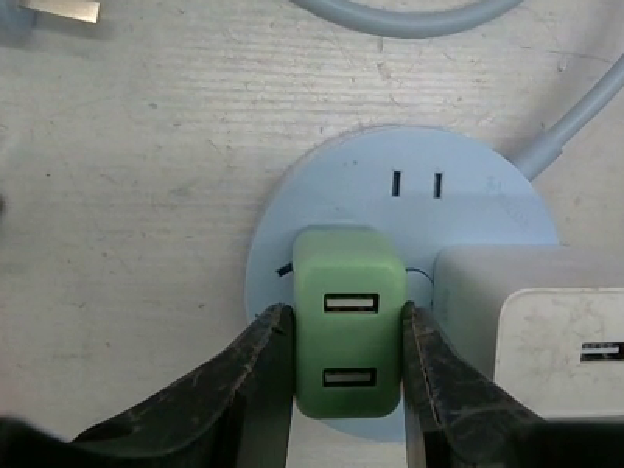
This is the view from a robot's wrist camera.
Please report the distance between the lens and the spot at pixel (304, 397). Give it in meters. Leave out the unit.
0.088
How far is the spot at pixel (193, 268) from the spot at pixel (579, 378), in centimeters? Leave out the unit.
12.7
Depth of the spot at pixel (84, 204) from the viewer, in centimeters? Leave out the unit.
20.4
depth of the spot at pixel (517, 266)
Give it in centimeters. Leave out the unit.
15.5
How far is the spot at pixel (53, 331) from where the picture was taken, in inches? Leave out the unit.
8.2
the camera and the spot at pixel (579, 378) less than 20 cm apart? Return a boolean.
true
